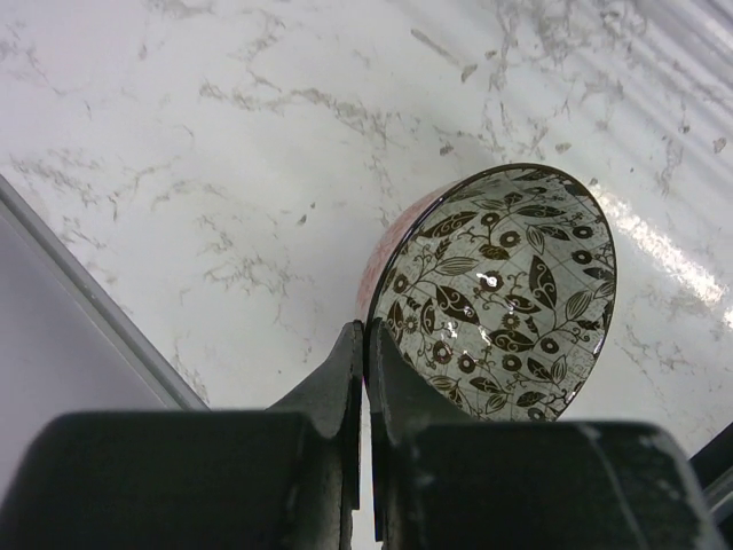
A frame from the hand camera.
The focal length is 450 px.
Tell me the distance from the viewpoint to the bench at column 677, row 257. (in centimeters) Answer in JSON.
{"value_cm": 31.5}
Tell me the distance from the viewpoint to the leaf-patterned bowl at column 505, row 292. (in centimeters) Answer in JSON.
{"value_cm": 20.5}
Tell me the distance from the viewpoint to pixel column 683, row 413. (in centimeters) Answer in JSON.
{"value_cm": 31.4}
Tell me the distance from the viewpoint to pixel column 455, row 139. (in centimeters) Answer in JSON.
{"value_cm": 34.4}
